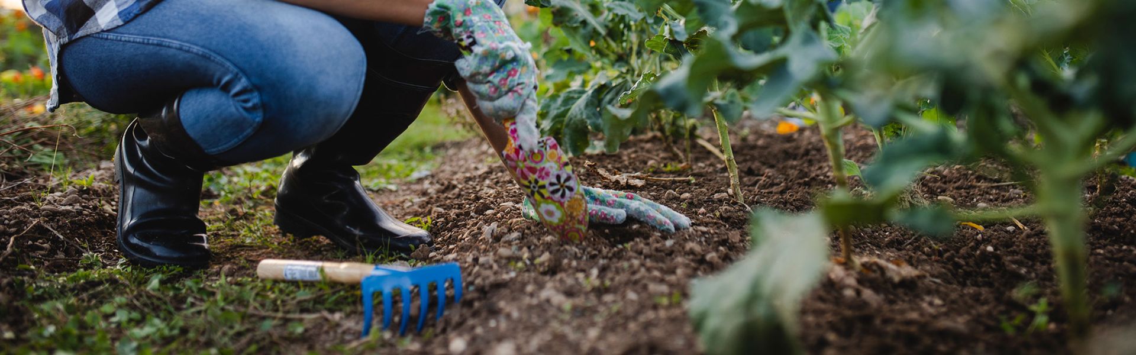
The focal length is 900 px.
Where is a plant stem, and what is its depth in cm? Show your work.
Pixel: (1067, 245)
Opposite edges: (1055, 174), (1080, 338)
Apparent span = sqrt((1080 - 1055)**2 + (338 - 174)**2) = 166 px
Actual span ~ 16.3 cm
Distance = focal length * actual span / apparent span = 900 * 16.3 / 166 = 88.4 cm
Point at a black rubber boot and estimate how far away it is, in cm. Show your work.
Pixel: (354, 145)
Opposite edges: (324, 236), (406, 56)
Apparent span = sqrt((406 - 324)**2 + (236 - 56)**2) = 198 px
Actual span ~ 32.0 cm
Distance = focal length * actual span / apparent span = 900 * 32.0 / 198 = 145.5 cm
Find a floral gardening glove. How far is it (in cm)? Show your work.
Pixel: (620, 209)
Opposite edges: (525, 200), (688, 219)
Apparent span = sqrt((688 - 525)**2 + (219 - 200)**2) = 164 px
Actual span ~ 23.9 cm
Distance = focal length * actual span / apparent span = 900 * 23.9 / 164 = 131.2 cm
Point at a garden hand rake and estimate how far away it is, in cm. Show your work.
Pixel: (373, 284)
Opposite edges: (257, 266), (459, 296)
Apparent span = sqrt((459 - 257)**2 + (296 - 266)**2) = 204 px
Actual span ~ 26.3 cm
Distance = focal length * actual span / apparent span = 900 * 26.3 / 204 = 116.0 cm
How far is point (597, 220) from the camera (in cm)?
130.8
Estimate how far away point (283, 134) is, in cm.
121.7
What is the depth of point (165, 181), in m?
1.348
